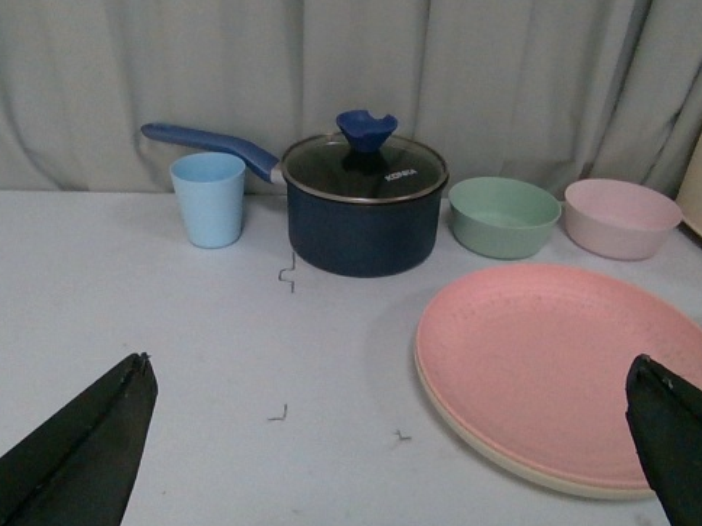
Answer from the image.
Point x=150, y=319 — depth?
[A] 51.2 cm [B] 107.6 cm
[A] 51.2 cm
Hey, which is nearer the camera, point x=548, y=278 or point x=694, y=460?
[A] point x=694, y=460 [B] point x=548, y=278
[A] point x=694, y=460
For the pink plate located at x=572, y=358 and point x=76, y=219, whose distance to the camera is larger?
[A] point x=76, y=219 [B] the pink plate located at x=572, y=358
[A] point x=76, y=219
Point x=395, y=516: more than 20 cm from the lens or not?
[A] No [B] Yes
[B] Yes
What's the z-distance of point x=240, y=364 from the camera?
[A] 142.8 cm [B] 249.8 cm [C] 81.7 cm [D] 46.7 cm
[D] 46.7 cm
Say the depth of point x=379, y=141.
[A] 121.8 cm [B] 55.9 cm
[B] 55.9 cm
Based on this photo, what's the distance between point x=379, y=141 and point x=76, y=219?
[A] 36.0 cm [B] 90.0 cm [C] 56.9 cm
[A] 36.0 cm
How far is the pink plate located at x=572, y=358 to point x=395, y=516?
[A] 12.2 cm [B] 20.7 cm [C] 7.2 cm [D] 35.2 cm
[B] 20.7 cm
